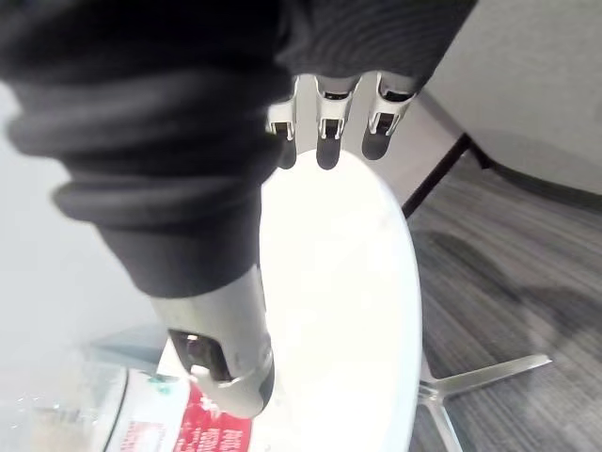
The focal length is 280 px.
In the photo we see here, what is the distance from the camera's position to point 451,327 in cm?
74.2

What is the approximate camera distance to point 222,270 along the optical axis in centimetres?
6.2

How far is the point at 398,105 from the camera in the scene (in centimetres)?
13.2

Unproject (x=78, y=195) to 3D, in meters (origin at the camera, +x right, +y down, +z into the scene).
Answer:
(-0.037, -0.007, 0.049)

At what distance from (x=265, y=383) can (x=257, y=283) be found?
0.126ft

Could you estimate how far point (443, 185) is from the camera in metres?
0.972

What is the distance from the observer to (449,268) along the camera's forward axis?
0.823 m

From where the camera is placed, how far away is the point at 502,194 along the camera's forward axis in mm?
797

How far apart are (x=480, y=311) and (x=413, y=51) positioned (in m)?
0.811

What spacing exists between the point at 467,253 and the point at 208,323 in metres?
0.898

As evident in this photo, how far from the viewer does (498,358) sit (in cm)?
63.5

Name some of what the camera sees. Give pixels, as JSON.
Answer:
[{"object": "tabletop", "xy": [339, 312]}]

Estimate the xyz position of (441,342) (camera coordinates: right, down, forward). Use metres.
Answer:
(0.389, 0.279, 0.743)

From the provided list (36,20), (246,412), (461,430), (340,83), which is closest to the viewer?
(36,20)

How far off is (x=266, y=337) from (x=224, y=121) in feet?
0.204

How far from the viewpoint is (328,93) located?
0.141m

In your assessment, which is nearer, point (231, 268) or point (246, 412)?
point (231, 268)

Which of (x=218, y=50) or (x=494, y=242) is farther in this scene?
(x=494, y=242)
